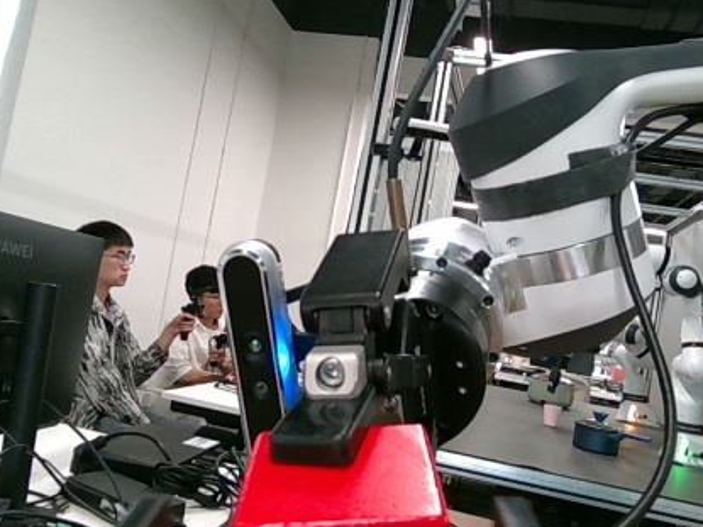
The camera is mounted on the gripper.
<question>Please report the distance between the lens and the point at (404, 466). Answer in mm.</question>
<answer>165 mm</answer>
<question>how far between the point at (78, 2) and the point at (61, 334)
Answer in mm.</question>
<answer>2579 mm</answer>
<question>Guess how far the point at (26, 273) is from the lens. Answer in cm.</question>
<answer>95.9 cm</answer>
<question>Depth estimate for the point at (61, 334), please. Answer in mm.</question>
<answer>1059 mm</answer>
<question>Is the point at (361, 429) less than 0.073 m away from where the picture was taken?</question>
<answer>No</answer>
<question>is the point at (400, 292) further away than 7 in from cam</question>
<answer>Yes</answer>
